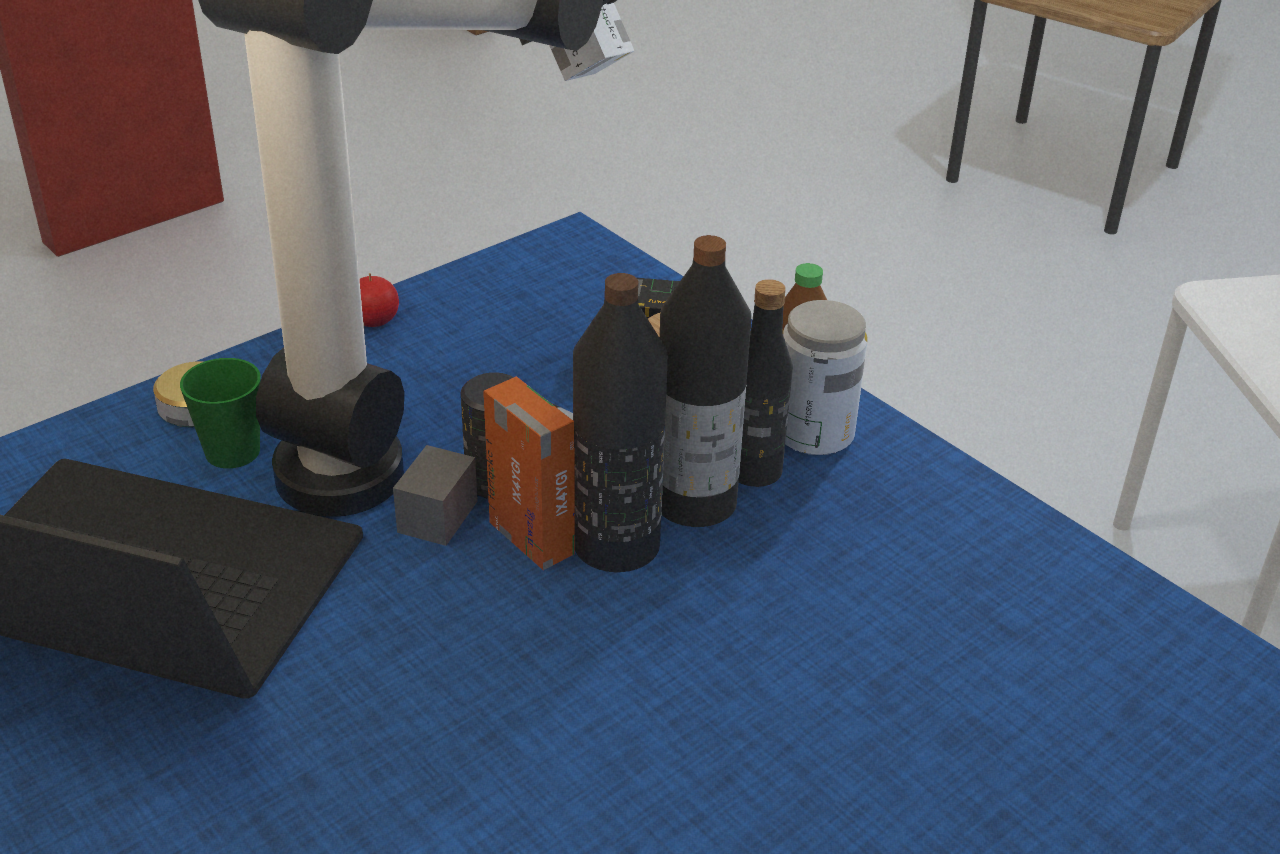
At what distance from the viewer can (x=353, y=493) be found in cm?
157.1

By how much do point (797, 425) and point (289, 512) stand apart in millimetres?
543

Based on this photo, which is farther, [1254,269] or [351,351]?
[1254,269]

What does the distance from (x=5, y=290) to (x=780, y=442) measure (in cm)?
203.7

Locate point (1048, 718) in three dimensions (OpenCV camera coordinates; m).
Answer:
(0.368, 0.263, 1.390)

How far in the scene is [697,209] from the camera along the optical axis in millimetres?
3386

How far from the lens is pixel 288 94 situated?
4.383ft

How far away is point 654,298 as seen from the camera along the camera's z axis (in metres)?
1.787

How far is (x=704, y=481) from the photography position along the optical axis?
1.552 meters

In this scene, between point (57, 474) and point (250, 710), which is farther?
point (57, 474)

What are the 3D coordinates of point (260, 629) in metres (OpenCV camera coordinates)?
(-0.354, 0.189, 1.440)

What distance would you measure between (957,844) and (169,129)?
97.34 inches

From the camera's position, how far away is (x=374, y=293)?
1.831 meters

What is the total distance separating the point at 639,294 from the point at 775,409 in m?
0.286

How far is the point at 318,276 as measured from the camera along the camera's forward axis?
144.6cm

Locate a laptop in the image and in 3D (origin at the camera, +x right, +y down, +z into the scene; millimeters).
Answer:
(155, 592), at (-395, 135, 1259)

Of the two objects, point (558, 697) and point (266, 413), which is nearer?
point (558, 697)

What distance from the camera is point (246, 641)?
1427 mm
